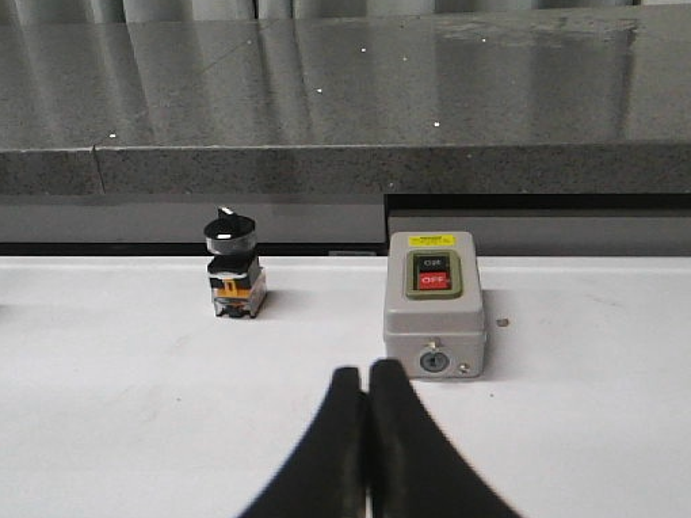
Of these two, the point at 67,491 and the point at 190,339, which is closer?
the point at 67,491

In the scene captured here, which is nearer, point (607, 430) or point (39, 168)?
point (607, 430)

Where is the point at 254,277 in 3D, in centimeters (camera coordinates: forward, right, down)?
(46.1, -6.3, 1.2)

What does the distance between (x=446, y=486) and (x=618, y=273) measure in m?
0.46

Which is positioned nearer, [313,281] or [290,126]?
[313,281]

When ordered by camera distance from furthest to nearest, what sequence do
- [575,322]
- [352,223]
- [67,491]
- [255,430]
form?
[352,223]
[575,322]
[255,430]
[67,491]

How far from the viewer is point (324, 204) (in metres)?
0.53

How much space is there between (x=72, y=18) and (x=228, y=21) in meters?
0.29

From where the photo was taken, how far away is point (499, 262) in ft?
1.69

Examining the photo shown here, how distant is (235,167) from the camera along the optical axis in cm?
50.6

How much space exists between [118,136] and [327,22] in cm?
56.1

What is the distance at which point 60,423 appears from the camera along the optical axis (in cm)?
38.6

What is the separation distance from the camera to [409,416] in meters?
0.09

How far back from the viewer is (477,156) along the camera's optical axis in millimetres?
476

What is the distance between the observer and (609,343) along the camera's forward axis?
0.42m

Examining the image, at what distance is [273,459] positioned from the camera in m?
0.35

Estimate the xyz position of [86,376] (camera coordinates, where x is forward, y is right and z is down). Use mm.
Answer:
(423, -160, 72)

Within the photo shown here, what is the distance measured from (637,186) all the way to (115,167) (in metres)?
0.39

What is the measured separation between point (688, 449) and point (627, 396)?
43mm

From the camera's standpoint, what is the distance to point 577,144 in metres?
0.46

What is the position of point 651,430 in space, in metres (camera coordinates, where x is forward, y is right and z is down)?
(0.352, 0.160, 0.090)

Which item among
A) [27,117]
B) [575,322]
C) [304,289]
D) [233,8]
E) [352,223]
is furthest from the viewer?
[233,8]

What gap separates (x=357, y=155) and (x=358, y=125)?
5.7cm
